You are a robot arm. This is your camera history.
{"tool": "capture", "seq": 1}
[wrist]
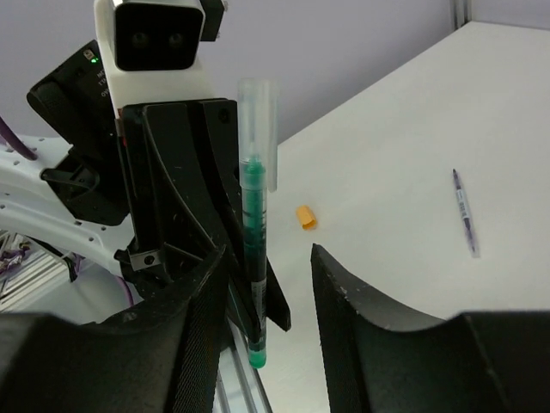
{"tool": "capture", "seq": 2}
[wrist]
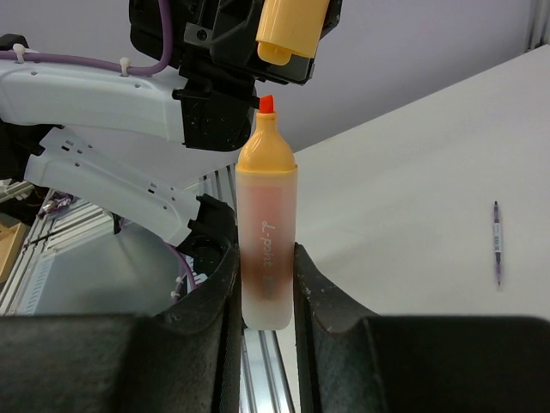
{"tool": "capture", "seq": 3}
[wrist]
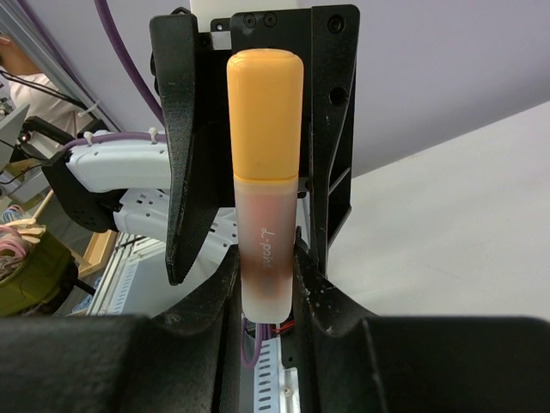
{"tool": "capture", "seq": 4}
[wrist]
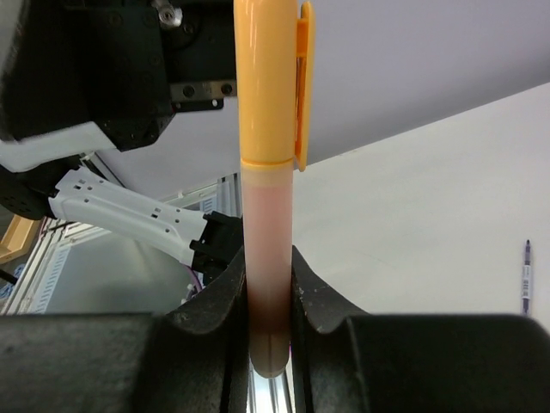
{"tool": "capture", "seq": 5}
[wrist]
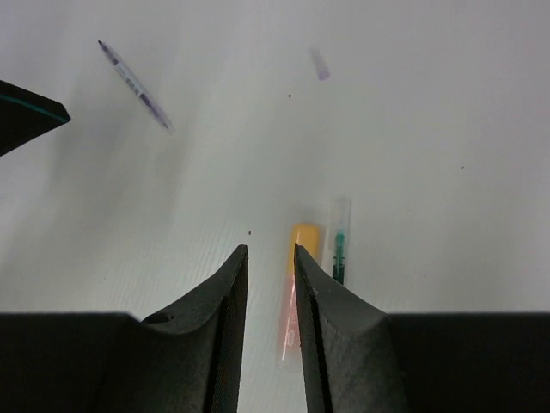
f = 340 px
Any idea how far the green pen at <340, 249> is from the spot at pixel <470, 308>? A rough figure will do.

11 cm

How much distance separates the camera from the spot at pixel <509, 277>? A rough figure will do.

27 cm

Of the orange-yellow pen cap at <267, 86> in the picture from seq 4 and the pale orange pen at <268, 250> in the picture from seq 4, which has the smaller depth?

the orange-yellow pen cap

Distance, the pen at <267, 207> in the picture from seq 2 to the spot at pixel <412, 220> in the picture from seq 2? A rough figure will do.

44 cm

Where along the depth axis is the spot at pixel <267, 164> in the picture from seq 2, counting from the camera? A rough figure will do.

12 cm

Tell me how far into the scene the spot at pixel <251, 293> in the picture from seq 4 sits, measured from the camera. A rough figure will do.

10 cm

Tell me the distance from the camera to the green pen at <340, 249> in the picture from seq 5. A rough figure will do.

28 cm

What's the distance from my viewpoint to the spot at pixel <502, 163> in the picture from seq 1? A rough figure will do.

44 cm

